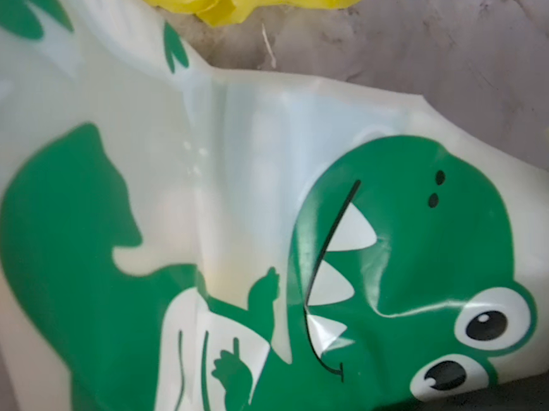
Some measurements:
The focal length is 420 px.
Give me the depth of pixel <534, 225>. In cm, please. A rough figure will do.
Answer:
Depth: 16 cm.
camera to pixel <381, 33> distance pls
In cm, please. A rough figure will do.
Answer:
That's 25 cm.
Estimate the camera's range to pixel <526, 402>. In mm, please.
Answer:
Depth: 154 mm.
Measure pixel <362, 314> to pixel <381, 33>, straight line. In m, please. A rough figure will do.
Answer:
About 0.15 m, straight-line.
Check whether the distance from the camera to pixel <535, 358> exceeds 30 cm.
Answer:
No
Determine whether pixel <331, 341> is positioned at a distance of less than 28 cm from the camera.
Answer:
Yes
